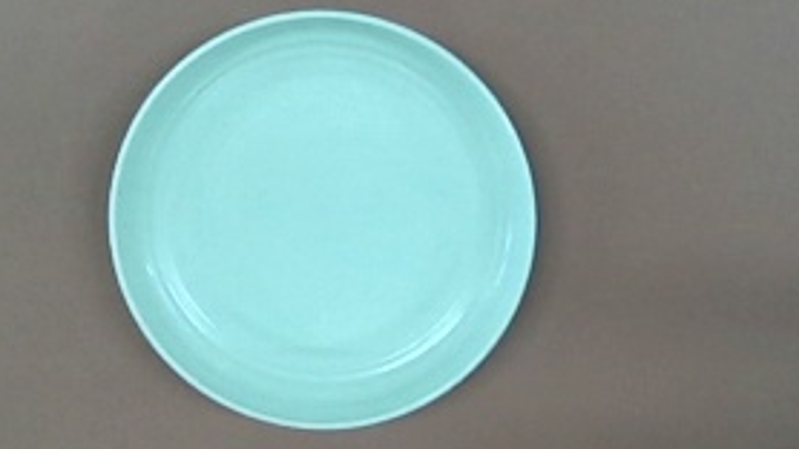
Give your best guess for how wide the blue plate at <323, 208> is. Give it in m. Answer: 0.198
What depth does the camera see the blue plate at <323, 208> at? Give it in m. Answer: 0.536
